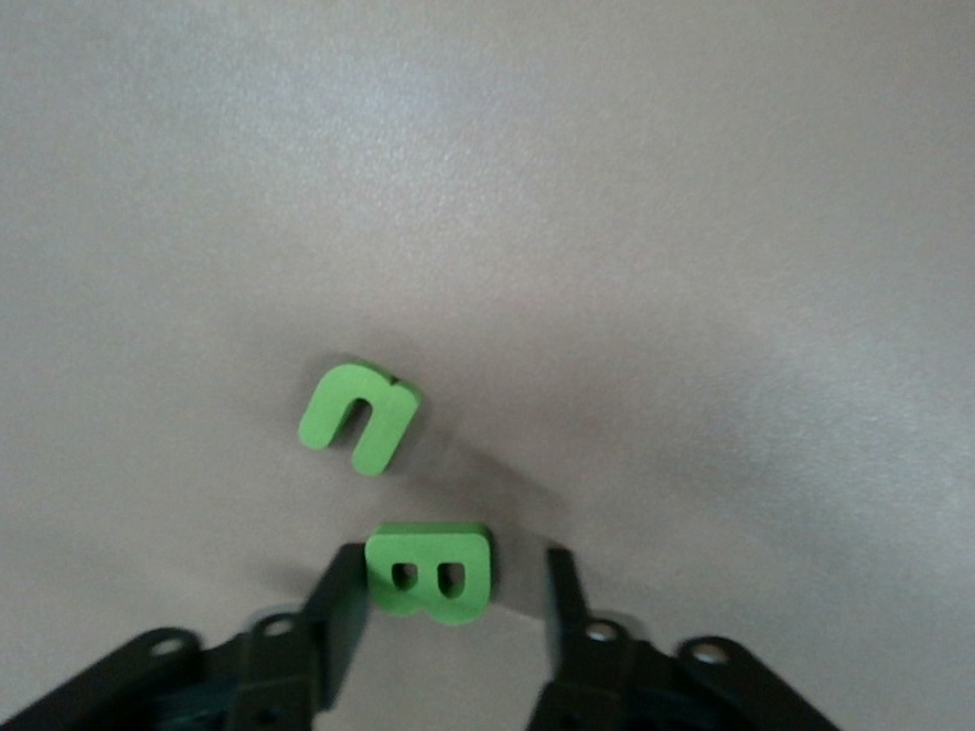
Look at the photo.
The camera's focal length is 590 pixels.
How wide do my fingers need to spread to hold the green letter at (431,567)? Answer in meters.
Approximately 0.031 m

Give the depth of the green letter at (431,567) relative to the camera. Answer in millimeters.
Approximately 148 mm

